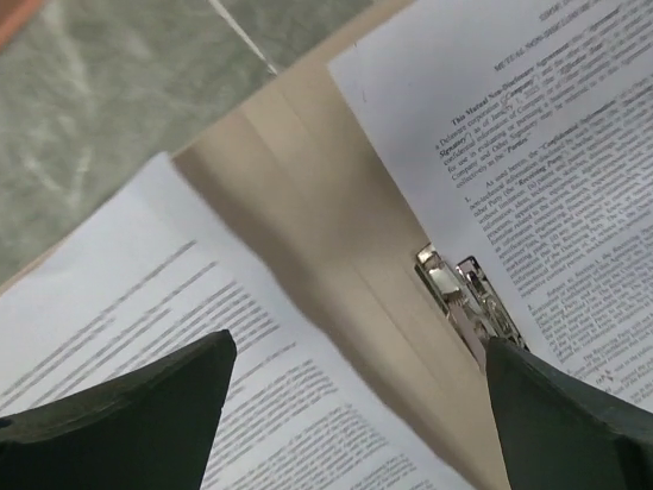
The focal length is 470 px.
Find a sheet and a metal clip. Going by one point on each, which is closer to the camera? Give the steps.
Sheet: pixel (320, 481), depth ≈ 26.9 cm
Metal clip: pixel (463, 291), depth ≈ 24.1 cm
Depths: 24.1 < 26.9
Closer to the camera: metal clip
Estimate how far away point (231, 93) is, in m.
0.203
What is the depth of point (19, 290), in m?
0.218
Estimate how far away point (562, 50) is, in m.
0.210
